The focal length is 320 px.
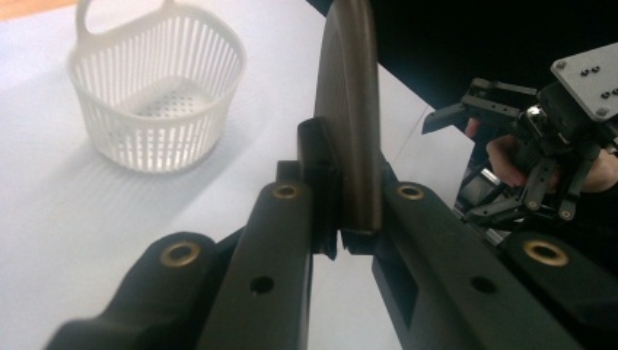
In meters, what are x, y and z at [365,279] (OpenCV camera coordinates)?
(0.058, 0.107, 0.327)

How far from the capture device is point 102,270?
0.234 m

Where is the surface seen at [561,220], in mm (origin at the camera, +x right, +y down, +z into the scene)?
(195, 35, 242)

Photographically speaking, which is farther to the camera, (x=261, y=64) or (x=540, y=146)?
(x=261, y=64)

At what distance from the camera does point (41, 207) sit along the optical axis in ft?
0.777

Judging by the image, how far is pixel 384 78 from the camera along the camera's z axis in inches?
20.91

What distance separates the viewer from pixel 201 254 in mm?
63

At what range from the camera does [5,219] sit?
22.4 cm

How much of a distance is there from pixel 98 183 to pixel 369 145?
0.868 ft

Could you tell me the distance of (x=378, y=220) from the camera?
8.1 centimetres

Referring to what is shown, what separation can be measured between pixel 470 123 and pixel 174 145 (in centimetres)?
27.5

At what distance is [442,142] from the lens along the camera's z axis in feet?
1.681

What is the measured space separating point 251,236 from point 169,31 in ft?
0.933

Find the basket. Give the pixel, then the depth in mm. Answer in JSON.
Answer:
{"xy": [156, 94], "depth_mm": 322}

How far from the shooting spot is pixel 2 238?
0.219 metres

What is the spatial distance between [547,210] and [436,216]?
238mm

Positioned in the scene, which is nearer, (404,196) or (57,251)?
(404,196)

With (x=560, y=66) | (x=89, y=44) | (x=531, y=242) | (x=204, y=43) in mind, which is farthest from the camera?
(x=204, y=43)
